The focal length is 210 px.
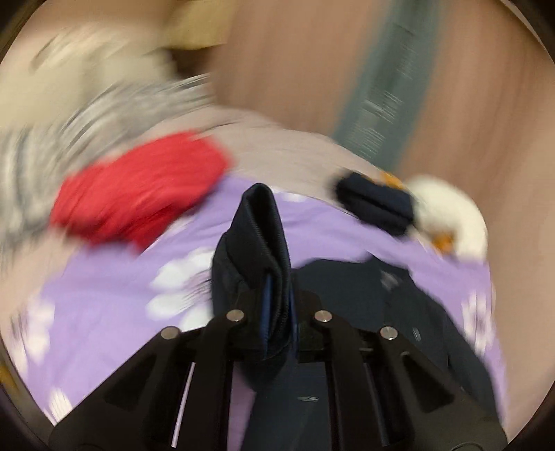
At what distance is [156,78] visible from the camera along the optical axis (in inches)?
31.01

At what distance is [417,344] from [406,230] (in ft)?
1.23

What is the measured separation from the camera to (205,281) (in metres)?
0.44

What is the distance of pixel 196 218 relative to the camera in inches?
22.69

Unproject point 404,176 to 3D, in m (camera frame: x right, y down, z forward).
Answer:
(0.818, -0.287, 1.171)

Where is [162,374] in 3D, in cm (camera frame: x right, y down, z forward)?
(-3.4, 4.5, 4.4)

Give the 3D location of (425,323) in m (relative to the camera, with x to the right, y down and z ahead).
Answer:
(0.411, 0.283, 0.434)

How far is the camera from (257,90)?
115.8 centimetres

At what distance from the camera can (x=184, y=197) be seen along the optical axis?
0.50m

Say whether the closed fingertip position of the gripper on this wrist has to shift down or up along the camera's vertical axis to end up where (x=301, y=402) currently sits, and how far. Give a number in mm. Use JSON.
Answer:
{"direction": "down", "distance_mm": 275}

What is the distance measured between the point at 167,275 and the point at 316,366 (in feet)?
1.19

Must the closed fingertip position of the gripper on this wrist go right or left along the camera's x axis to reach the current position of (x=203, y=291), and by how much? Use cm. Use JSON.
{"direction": "left", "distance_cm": 15.8}

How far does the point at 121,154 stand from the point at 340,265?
74.6 centimetres

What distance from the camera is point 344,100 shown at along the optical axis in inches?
41.04

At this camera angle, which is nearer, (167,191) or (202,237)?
(167,191)

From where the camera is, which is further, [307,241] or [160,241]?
[307,241]

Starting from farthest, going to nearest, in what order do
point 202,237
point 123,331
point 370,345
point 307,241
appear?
1. point 307,241
2. point 202,237
3. point 123,331
4. point 370,345

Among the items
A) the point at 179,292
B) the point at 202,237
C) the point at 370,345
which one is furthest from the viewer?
the point at 202,237

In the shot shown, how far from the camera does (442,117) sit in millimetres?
865

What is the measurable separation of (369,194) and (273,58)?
1015 mm

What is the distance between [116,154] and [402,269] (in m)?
0.97

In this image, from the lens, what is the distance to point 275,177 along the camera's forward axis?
0.73 m

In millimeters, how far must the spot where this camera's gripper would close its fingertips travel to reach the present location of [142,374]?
97

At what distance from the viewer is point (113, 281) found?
0.35 meters

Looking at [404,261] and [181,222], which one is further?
[404,261]

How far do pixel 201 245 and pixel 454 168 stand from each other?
1.50 meters

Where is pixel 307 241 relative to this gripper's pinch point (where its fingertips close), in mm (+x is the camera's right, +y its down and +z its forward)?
(89, 24, 487)
